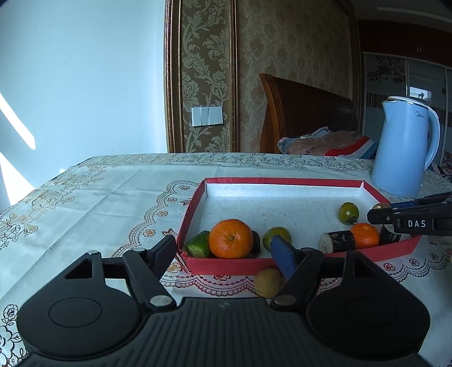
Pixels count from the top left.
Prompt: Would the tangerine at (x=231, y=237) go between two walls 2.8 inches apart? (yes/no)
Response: yes

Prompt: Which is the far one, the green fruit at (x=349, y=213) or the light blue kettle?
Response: the light blue kettle

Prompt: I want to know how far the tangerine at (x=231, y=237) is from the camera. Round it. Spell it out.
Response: eight inches

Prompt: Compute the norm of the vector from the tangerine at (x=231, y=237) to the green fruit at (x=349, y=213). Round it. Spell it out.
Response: eight inches

